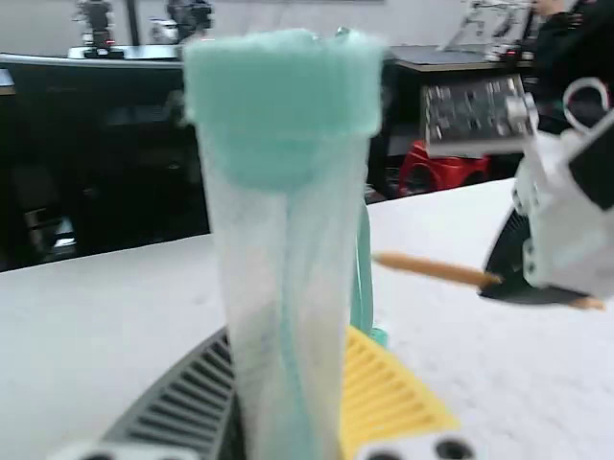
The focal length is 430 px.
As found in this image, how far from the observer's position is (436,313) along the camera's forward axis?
1.386 feet

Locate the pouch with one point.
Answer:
[283,201]

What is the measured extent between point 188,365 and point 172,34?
4.376 ft

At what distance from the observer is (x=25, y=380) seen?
349 mm

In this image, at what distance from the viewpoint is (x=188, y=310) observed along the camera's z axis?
1.389ft

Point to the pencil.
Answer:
(434,271)

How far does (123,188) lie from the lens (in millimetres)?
611

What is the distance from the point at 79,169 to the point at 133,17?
0.99 meters

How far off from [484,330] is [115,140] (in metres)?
0.48

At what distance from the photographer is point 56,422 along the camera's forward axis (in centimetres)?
31.6

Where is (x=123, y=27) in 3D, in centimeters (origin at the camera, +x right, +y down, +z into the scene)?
(-58.2, -63.8, 137.1)

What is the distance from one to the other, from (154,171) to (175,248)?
0.479ft

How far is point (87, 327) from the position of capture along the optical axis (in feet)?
1.32

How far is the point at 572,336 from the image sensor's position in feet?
1.29

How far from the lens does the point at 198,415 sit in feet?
0.38

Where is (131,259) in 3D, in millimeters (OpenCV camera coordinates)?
(-202, 34, 498)

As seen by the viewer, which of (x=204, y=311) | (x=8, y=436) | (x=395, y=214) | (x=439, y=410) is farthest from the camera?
(x=395, y=214)

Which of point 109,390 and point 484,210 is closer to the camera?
point 109,390

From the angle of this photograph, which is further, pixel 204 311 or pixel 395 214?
pixel 395 214
